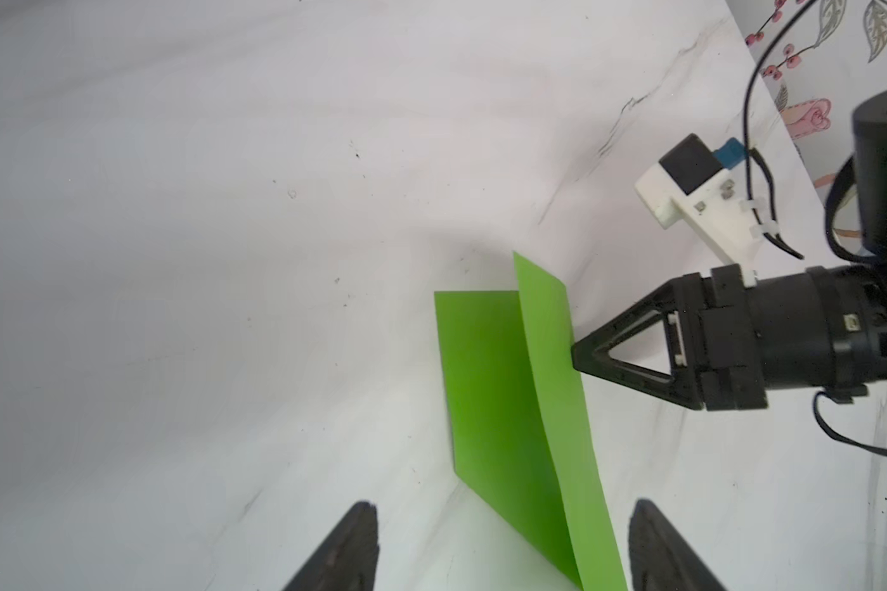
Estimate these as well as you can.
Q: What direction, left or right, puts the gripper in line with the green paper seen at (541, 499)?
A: right
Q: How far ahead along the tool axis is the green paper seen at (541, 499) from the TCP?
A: about 4.4 inches
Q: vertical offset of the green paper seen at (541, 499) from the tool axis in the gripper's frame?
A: down by 5.2 inches
